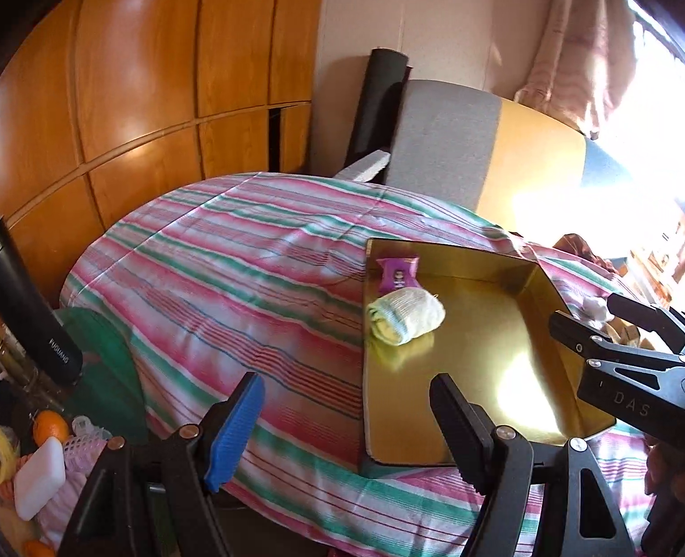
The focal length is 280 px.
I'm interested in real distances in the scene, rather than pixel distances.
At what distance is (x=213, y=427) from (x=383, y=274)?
29.5 centimetres

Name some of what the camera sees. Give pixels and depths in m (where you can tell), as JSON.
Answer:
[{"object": "black bottle", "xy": [30, 320]}, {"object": "orange", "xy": [50, 427]}, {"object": "gold tray", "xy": [481, 360], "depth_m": 0.272}, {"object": "purple snack packet", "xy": [398, 273], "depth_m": 0.337}, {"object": "rolled pale sock", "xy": [405, 316], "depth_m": 0.276}]

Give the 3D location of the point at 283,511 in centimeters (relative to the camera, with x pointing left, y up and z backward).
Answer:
(4.7, -17.7, -15.2)

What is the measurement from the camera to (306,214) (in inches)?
19.75

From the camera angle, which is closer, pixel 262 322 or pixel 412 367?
pixel 412 367

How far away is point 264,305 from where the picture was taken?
1.046ft

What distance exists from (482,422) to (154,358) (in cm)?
30.4

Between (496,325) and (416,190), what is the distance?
31.72 inches

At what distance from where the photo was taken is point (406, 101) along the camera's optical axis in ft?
2.922

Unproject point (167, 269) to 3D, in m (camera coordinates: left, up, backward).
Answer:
(0.266, 0.019, -0.359)

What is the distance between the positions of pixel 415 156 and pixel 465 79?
0.512 metres

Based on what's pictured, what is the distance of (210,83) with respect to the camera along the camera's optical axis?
627 mm

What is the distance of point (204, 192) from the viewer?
58.9 centimetres

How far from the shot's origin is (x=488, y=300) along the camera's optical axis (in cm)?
35.1

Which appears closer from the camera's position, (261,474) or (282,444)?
(261,474)

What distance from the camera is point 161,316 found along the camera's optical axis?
0.286m

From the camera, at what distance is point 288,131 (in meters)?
1.072

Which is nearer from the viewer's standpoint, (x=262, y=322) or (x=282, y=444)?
(x=282, y=444)
